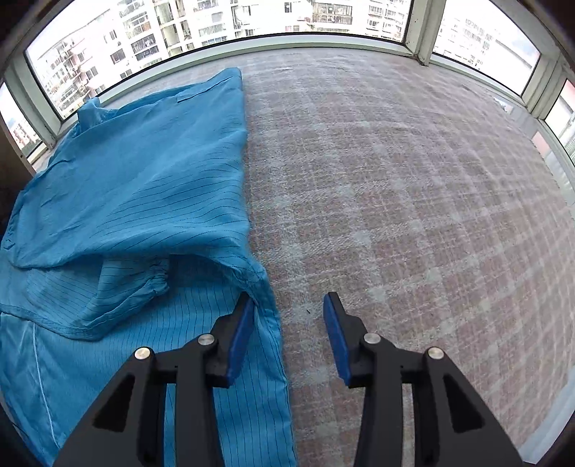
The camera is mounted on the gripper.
[INFO] dist the point at [198, 137] to the point at [472, 304] (inches): 11
[INFO] camera range to the point at [472, 304] (inches): 5
[INFO] the point at [214, 160] distance to camera (inches): 6
[INFO] more distant: the point at [262, 229] or the point at [198, 321]: point at [262, 229]
[INFO] 3D dist the point at [198, 321] to the point at [391, 87] (inches): 14
[INFO] depth to the point at [391, 87] (inches): 10
[INFO] depth order the point at [198, 137] vs the point at [185, 353] - farther: point at [198, 137]
